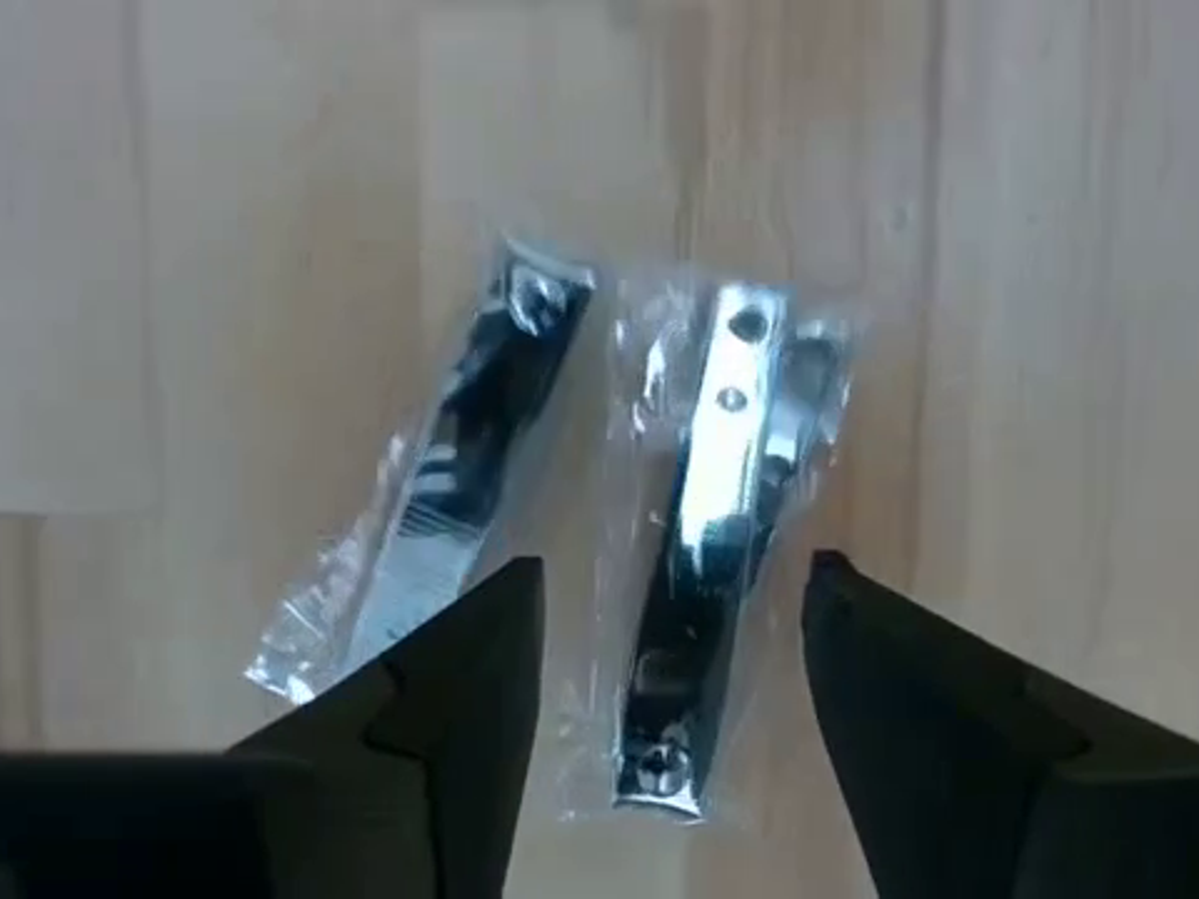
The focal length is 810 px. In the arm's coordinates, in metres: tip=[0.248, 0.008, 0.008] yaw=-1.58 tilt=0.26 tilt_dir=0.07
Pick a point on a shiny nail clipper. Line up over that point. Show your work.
Shiny nail clipper: pixel (710, 550)
Spot straight below the gripper: (667, 559)
Gap right in the picture ≈ 0.007 m
Gap up in the picture ≈ 0.002 m
Picture right, in the arm's axes = (cos(yaw), sin(yaw)) = (cos(-1.58), sin(-1.58)) = (-0.009, -1.000)
Picture up, in the arm's axes = (-sin(yaw), cos(yaw)) = (1.000, -0.009)
Move = gap right × picture right + gap up × picture up = 0.007 × (-0.009, -1.000) + 0.002 × (1.000, -0.009) = (0.002, -0.007) m
Goal = tip + move = (0.248, 0.008) + (0.002, -0.007) = (0.250, 0.001) m
Length of the move = √(0.002² + (-0.007)²) = 0.007 m
Lined up before the move (within 0.02 m)? 0.007 < 0.02, so yes
